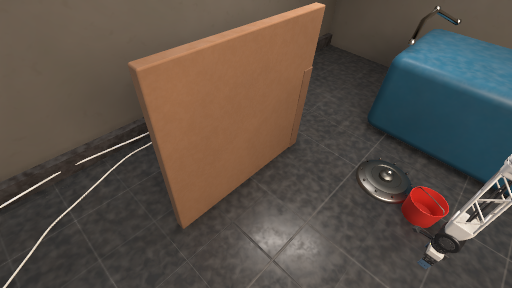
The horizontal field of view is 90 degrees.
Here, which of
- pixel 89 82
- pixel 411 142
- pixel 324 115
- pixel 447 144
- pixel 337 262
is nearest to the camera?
pixel 337 262

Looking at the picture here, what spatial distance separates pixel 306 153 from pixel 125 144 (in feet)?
4.19

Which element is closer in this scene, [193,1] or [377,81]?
[193,1]

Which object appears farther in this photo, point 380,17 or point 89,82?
point 380,17

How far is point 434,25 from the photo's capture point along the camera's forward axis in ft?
7.99

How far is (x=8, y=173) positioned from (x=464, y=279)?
8.058 ft

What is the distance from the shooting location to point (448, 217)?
154.0 cm

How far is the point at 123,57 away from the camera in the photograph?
1.52 m

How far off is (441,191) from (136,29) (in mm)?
2157

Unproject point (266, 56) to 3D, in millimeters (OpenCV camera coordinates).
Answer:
(46, -387, 1133)

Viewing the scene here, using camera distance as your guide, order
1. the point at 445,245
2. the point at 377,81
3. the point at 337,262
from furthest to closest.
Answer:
the point at 377,81 > the point at 337,262 > the point at 445,245

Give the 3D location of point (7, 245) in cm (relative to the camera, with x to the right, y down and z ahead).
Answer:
(-124.3, 50.8, 128.1)

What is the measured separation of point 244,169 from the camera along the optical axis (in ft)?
5.09

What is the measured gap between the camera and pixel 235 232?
4.584 ft

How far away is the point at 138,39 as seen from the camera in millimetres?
1534

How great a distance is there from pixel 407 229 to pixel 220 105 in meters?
1.27

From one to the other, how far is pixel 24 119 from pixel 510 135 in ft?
8.73

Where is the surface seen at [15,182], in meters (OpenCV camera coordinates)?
(-1.308, 0.209, 1.393)

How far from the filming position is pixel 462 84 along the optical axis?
152.4cm

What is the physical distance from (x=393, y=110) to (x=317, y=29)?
3.102 feet

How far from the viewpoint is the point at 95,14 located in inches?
51.59

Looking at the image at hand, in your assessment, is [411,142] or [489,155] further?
[411,142]

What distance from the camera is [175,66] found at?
81.6 cm
